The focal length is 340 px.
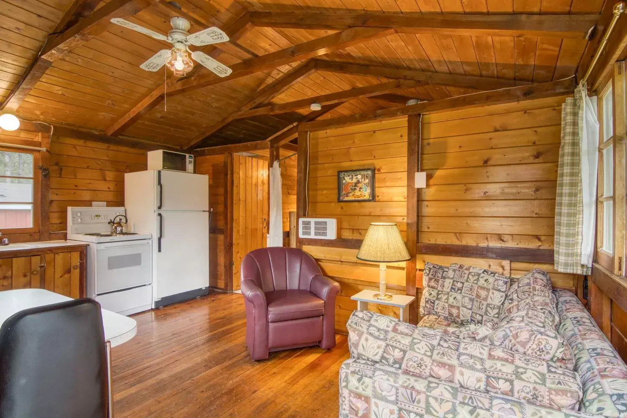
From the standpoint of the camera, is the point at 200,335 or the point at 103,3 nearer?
the point at 103,3

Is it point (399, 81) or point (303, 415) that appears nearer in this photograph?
point (303, 415)

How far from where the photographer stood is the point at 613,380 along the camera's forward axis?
106 cm

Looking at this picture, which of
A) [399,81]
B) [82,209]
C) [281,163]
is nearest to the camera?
[399,81]

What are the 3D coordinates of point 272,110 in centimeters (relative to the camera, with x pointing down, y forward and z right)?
(-126, 436, -53)

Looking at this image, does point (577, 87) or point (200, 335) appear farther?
point (200, 335)

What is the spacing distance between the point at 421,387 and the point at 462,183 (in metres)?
2.33

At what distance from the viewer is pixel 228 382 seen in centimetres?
253

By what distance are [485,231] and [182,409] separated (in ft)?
8.84

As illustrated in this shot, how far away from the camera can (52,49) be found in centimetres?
282

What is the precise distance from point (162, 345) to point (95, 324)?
2.37 metres

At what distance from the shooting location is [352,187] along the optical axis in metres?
3.70

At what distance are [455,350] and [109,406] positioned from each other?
1348 millimetres

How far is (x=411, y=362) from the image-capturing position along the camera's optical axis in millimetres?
1187

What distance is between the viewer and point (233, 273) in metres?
5.37

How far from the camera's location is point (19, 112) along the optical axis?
12.3ft

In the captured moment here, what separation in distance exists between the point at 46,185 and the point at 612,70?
5227 mm

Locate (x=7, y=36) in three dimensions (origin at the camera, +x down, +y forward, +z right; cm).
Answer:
(-143, 282, -254)

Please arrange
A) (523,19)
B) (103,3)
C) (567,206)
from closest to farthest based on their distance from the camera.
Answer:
(523,19) < (567,206) < (103,3)

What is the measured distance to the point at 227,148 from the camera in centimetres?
536

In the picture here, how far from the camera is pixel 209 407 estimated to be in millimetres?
2209

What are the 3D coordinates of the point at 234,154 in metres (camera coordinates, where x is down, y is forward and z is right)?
(-0.86, 5.39, -1.25)

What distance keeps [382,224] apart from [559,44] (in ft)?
5.63
